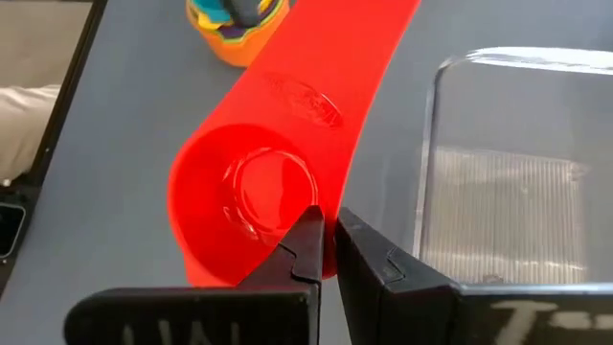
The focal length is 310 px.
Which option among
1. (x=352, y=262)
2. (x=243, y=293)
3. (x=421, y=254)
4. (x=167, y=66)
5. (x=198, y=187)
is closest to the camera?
(x=243, y=293)

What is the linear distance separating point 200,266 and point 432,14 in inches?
12.05

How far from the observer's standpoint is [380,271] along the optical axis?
64mm

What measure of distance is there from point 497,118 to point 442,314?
268mm

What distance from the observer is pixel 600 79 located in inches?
9.80

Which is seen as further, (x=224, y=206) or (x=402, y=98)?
(x=402, y=98)

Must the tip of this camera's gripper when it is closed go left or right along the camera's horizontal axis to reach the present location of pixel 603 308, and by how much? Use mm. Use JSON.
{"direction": "right", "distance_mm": 23}

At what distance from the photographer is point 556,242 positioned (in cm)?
22.5

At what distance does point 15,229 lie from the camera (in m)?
0.264

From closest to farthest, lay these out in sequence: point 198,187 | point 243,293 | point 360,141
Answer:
point 243,293 → point 198,187 → point 360,141

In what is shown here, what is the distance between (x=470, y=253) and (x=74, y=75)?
1.334ft

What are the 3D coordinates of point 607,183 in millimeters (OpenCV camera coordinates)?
(230, 8, 233)

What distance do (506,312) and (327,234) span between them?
0.203 ft

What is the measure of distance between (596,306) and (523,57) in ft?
0.591

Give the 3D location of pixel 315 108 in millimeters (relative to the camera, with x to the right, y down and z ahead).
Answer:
(3, -18, 88)

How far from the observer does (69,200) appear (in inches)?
11.02

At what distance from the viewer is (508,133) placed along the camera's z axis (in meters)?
0.251

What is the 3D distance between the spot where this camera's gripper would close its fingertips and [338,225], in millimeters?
19

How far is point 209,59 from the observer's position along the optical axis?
30.7cm

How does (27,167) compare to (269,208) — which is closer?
(269,208)

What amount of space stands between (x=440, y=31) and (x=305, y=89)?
0.850ft

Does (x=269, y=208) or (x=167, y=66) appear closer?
(x=269, y=208)

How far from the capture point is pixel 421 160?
254 mm

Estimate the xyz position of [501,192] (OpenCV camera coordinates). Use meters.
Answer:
(0.153, 0.015, 0.239)

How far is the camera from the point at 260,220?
0.117m

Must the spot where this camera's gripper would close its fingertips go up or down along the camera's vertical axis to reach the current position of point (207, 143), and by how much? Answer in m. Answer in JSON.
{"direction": "up", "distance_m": 0.028}

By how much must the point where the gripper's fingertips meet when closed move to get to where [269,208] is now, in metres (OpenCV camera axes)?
(-0.023, -0.006, 0.006)
